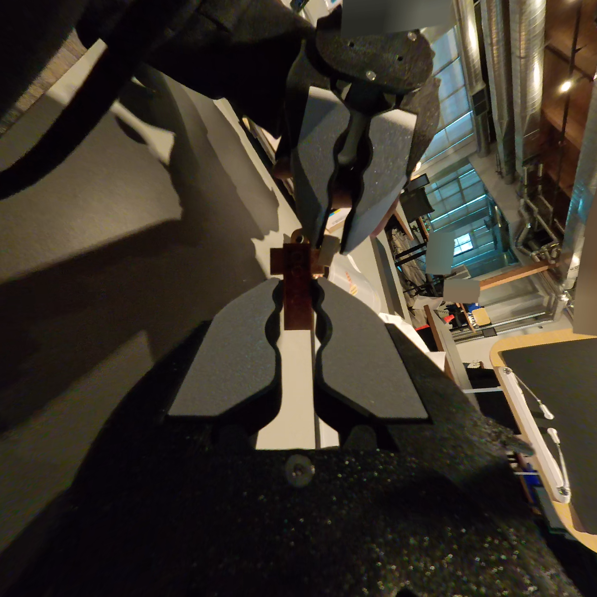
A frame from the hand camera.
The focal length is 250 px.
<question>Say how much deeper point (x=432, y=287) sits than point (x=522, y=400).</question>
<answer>Depth-wise, point (x=432, y=287) exceeds point (x=522, y=400) by 415.4 cm.</answer>
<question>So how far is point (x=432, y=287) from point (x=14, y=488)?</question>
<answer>A straight line from point (x=432, y=287) to point (x=14, y=488) would be 521.3 cm long.</answer>
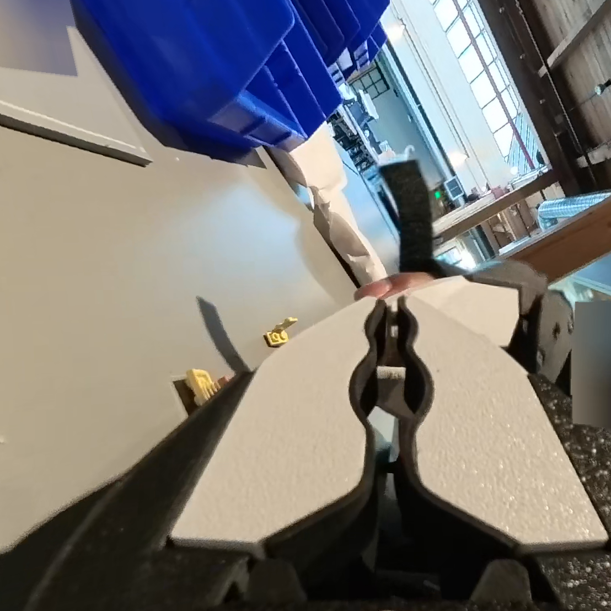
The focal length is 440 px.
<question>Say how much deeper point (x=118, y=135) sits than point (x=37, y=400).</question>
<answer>Depth-wise, point (x=118, y=135) exceeds point (x=37, y=400) by 10.7 cm.</answer>
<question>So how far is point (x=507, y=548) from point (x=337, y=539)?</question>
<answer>A straight line from point (x=507, y=548) to point (x=337, y=539) would be 2.6 cm long.</answer>
